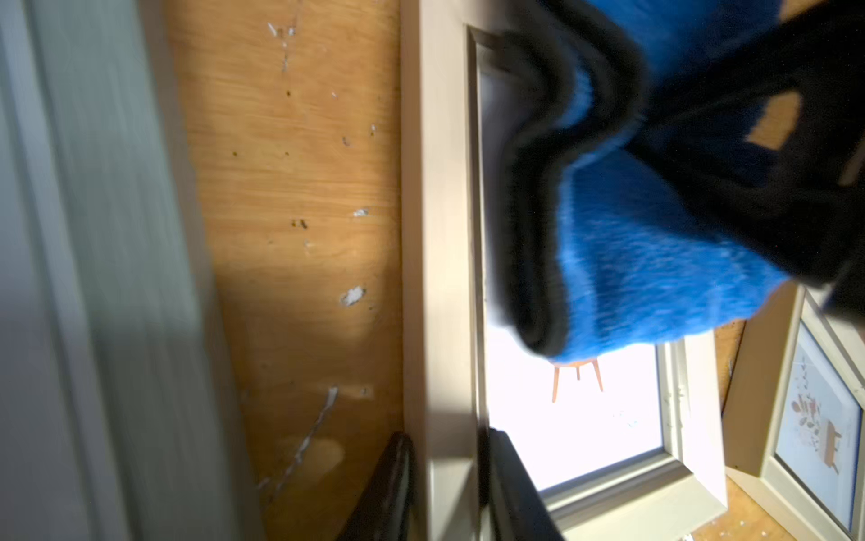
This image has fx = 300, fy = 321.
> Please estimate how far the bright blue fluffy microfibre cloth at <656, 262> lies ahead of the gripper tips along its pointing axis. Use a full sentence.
The approach-axis offset between the TCP and the bright blue fluffy microfibre cloth at <656, 262> is 2.0 cm.
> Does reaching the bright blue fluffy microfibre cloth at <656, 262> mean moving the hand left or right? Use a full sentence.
Relative to the end effector, the bright blue fluffy microfibre cloth at <656, 262> falls on the right.
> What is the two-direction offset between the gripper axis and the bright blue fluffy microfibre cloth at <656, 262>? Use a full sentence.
To line the gripper up with the bright blue fluffy microfibre cloth at <656, 262> in its own frame, it should move 6.6 cm to the right and 4.9 cm up.
